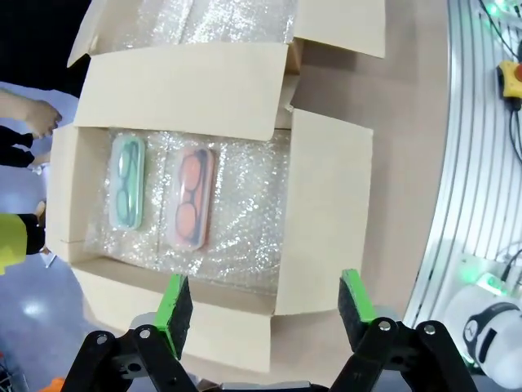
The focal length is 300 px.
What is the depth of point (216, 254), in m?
0.463
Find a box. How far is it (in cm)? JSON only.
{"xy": [167, 87], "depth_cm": 38.7}
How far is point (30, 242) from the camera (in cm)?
137.9
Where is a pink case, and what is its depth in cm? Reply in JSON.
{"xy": [192, 175], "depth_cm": 47.4}
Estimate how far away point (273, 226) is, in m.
0.442
